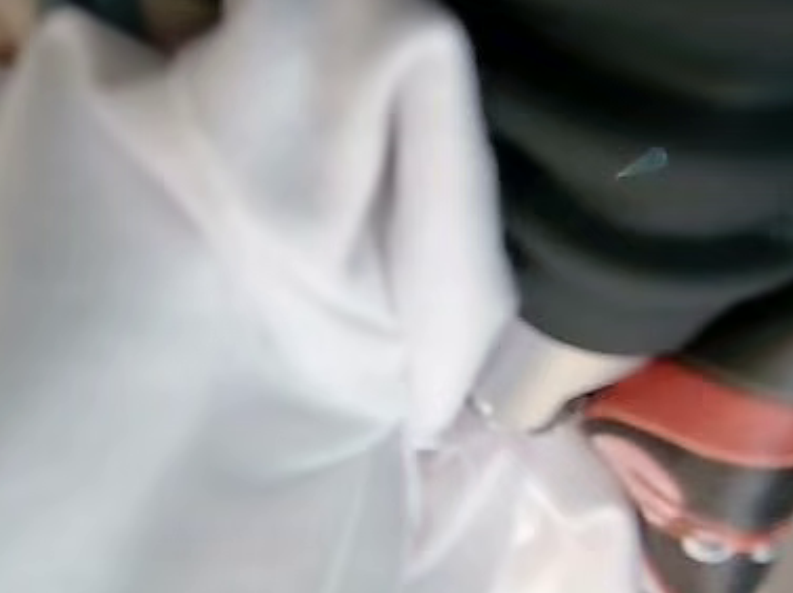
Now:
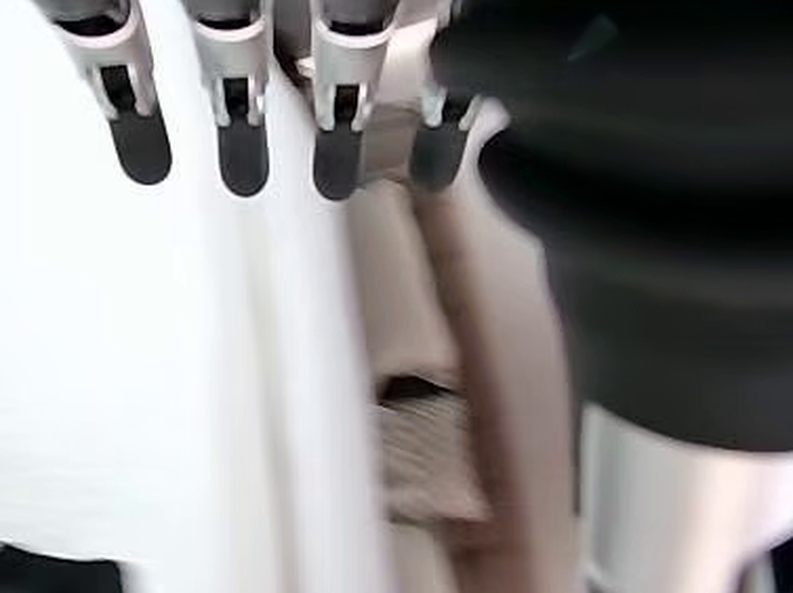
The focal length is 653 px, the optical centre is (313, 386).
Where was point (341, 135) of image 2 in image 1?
moved
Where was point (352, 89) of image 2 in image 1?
moved
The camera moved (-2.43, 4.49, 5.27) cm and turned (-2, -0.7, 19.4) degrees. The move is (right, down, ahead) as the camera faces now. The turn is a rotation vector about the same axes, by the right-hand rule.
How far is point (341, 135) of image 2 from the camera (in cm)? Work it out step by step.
Match in image 1: it moved, so can't triangulate
Depth by eye ~ 18.9 cm
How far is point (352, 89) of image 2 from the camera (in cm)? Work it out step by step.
Match in image 1: it moved, so can't triangulate
Depth by eye ~ 17.6 cm
